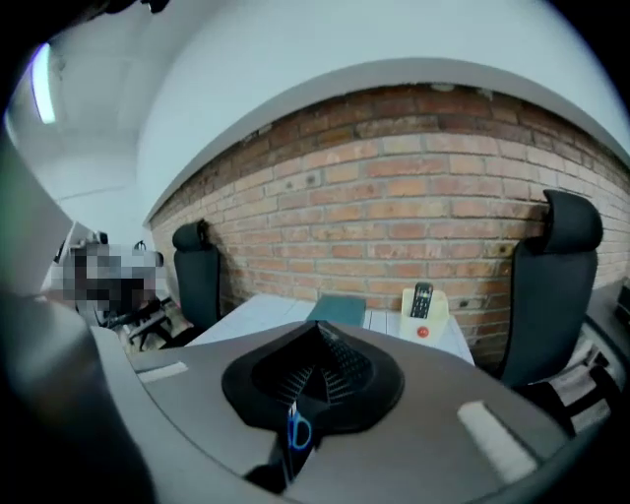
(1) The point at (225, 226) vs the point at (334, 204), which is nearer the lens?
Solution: The point at (334, 204)
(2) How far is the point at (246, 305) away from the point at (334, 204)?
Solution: 541mm
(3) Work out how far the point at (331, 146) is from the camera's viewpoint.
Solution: 393mm
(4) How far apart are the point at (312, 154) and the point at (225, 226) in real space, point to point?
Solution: 551mm
